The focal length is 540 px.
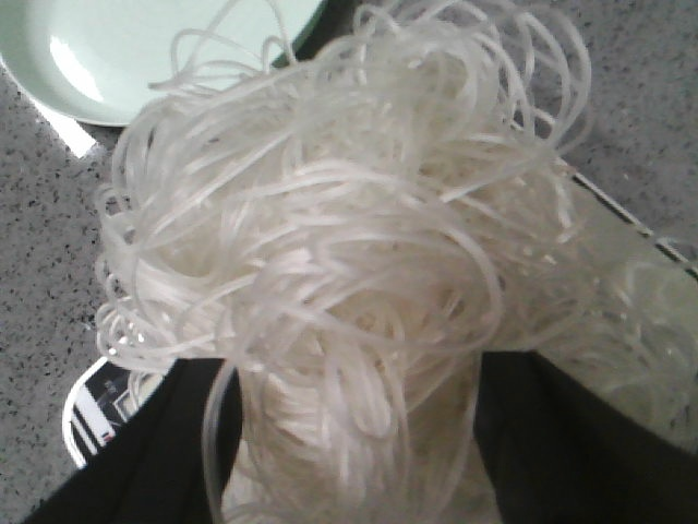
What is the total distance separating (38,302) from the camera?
0.247 metres

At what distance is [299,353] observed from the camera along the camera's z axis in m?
0.105

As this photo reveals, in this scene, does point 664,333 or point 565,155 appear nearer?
point 664,333

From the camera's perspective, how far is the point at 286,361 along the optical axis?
105mm

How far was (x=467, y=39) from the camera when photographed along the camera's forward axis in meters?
0.135

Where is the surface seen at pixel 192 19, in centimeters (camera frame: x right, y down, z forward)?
(-7.6, -11.4, 26.8)

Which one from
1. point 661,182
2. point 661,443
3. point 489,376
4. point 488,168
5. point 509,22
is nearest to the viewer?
point 661,443

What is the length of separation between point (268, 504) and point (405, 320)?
4.5 cm

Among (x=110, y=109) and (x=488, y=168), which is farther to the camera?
(x=110, y=109)

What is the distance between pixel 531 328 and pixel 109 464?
89 mm

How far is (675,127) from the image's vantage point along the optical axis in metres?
0.212

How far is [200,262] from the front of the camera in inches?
4.81

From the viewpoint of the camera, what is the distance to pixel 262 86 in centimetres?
12.9

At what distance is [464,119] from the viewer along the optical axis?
0.125 m

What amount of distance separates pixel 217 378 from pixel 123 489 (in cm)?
2.7

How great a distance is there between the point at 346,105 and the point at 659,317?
113 mm

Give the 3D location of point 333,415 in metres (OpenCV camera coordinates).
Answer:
(-0.002, 0.031, 0.102)

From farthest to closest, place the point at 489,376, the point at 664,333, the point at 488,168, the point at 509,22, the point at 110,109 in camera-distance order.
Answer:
the point at 110,109 → the point at 509,22 → the point at 664,333 → the point at 488,168 → the point at 489,376

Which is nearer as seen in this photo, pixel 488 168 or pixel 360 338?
pixel 360 338

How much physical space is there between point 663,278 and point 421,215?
0.096m

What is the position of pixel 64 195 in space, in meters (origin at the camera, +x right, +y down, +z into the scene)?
(-0.134, -0.026, 0.259)

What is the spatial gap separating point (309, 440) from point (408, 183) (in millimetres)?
55

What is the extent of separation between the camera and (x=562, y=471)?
7.7 centimetres
